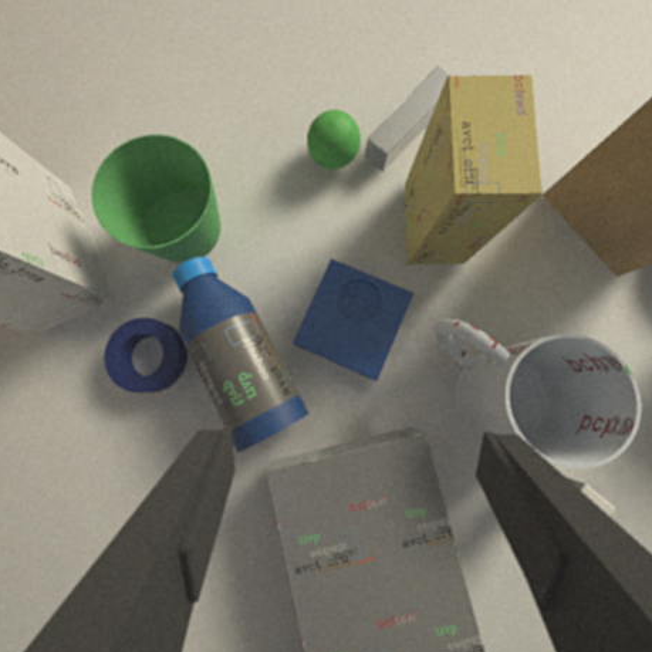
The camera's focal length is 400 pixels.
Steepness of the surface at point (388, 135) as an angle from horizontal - 0°
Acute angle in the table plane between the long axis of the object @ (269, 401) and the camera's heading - 30°
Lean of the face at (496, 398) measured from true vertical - 0°
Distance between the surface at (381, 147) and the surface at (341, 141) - 3.4 cm
